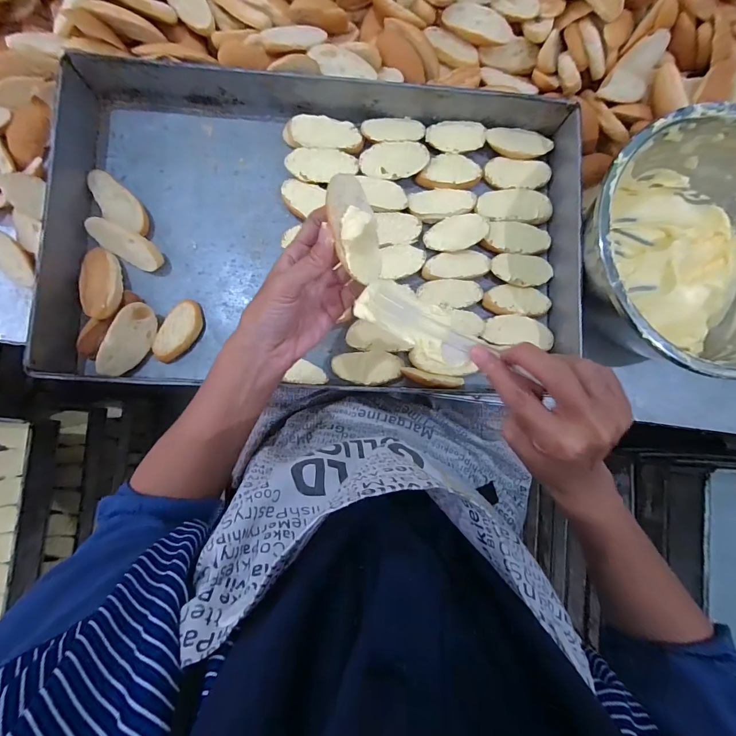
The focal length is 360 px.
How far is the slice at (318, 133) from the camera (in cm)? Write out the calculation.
Edges: (283, 130), (363, 138)
Actual size ≈ 10.4 cm
Size in the image = √((363 - 283)² + (138 - 130)²) = 80 px
Distance from the camera = focal length × actual size / size in the image = 360 × 10.4 / 80 = 46.8 cm
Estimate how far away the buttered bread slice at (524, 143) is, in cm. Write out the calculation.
Edges: (486, 141), (553, 145)
Actual size ≈ 8.9 cm
Size in the image = √((553 - 486)² + (145 - 141)²) = 67 px
Distance from the camera = focal length × actual size / size in the image = 360 × 8.9 / 67 = 47.8 cm
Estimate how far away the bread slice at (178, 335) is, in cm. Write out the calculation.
Edges: (199, 304), (157, 360)
Actual size ≈ 8.5 cm
Size in the image = √((199 - 157)² + (360 - 304)²) = 70 px
Distance from the camera = focal length × actual size / size in the image = 360 × 8.5 / 70 = 43.7 cm
